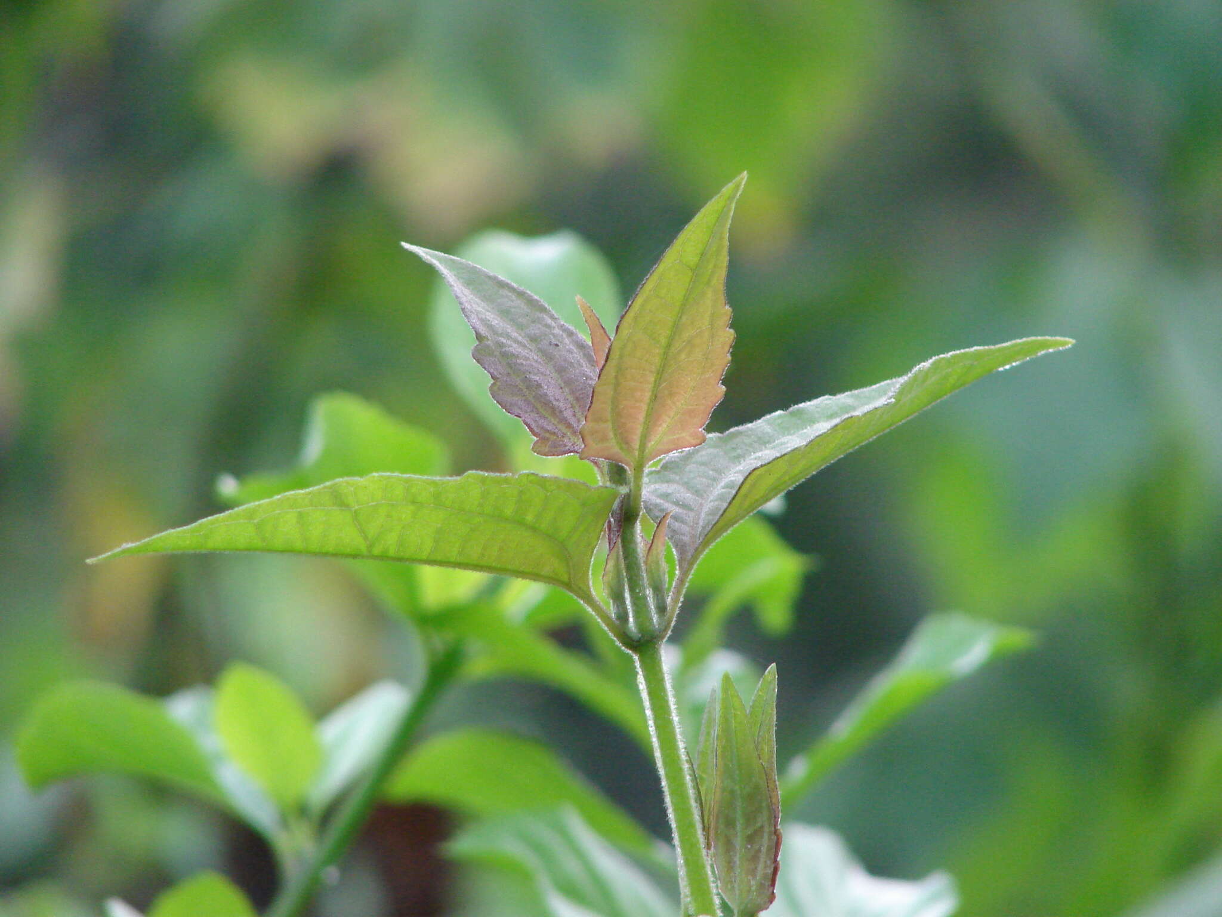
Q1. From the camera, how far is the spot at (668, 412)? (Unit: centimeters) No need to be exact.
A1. 26 cm

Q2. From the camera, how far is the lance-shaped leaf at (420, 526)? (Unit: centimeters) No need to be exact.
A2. 24 cm

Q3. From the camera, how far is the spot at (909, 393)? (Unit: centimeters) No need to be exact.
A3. 25 cm

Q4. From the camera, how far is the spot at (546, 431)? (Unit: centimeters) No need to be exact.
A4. 27 cm

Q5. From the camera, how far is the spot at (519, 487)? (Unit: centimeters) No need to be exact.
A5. 24 cm

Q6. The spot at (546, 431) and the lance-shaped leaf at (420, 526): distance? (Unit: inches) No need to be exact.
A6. 1 in

